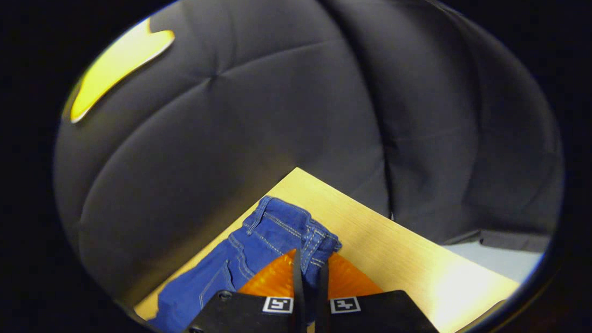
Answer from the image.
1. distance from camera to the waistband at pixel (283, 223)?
19.0 cm
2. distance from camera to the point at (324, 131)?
29.5 cm
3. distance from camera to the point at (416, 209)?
43.3 cm
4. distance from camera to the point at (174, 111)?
16.3 cm
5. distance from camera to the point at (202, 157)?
20.4 cm
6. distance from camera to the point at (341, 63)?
26.0 cm
